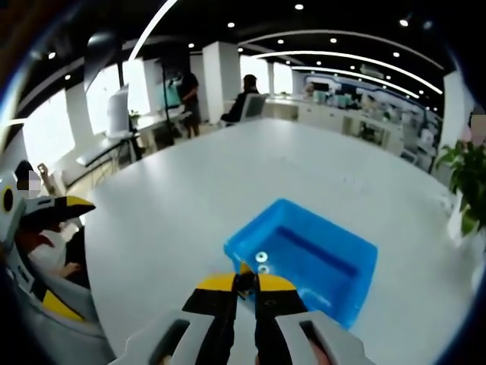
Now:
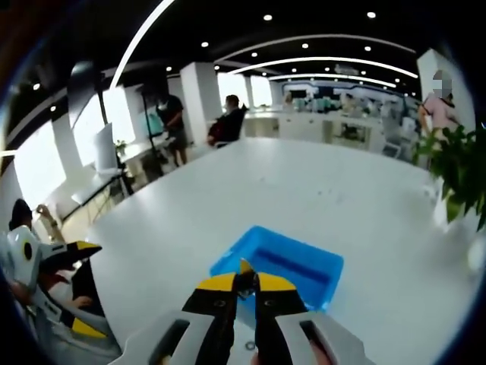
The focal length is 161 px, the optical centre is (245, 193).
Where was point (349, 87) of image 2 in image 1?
[372, 89]
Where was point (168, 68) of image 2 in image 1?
[191, 45]
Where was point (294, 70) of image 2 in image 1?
[318, 63]
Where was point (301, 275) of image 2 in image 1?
[325, 263]
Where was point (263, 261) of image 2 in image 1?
[285, 242]
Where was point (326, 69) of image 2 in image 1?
[352, 67]
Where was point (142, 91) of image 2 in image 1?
[162, 63]
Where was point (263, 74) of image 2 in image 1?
[287, 63]
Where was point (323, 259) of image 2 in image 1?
[353, 247]
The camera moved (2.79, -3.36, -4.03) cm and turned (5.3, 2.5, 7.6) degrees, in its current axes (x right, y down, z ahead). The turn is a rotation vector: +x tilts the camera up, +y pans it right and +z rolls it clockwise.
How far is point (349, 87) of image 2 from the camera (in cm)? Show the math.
Match in image 1: (372, 89)
Lens distortion: too large to triangulate
Depth ≈ 349.4 cm
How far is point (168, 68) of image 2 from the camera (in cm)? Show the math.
Match in image 1: (191, 45)
Lens distortion: too large to triangulate
Depth ≈ 268.9 cm
